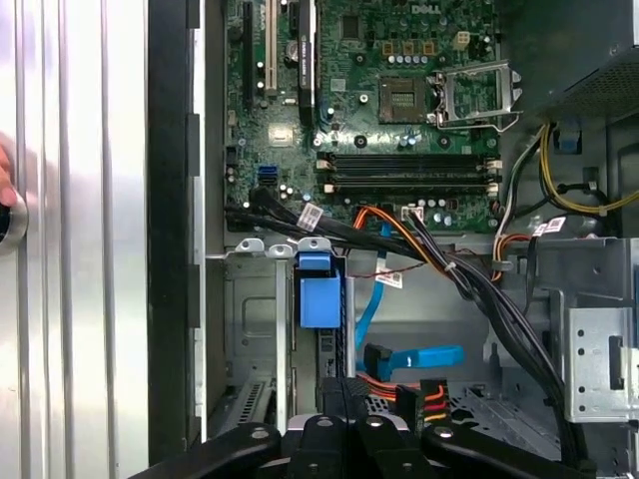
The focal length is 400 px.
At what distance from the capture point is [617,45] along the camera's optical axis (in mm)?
227

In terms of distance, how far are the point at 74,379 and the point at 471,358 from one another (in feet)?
1.218

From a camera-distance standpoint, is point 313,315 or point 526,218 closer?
point 313,315

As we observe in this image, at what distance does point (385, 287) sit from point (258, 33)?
25.7cm

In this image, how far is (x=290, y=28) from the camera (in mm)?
348

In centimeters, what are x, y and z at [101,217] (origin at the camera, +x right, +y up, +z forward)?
(-20.1, 2.5, 36.7)

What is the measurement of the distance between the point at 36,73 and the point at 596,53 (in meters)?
0.456

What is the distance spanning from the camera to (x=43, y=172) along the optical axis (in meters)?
0.367

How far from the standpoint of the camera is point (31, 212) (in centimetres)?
36.6

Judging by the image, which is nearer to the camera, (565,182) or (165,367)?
(165,367)

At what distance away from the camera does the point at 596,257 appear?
0.235 m

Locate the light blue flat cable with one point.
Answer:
(425,357)

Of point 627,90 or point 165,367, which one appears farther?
point 627,90

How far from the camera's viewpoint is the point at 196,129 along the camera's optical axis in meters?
0.199

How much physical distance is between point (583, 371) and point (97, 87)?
440 mm

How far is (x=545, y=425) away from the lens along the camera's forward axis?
0.948 feet

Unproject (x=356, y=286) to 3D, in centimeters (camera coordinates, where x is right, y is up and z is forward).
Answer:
(3.7, -4.0, 36.6)

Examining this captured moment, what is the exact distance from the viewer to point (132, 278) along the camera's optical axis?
1.209 ft
